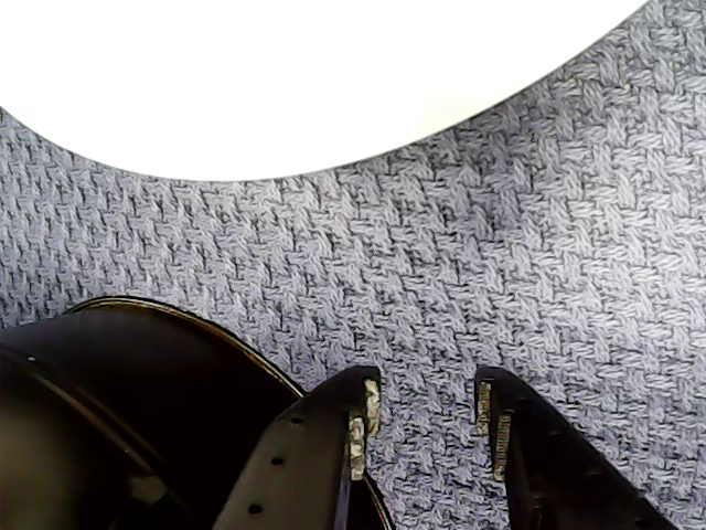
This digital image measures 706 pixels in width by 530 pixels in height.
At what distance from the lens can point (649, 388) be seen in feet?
0.41

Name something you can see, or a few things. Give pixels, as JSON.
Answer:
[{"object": "recipient", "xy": [131, 387]}]

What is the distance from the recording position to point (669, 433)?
12.7 cm
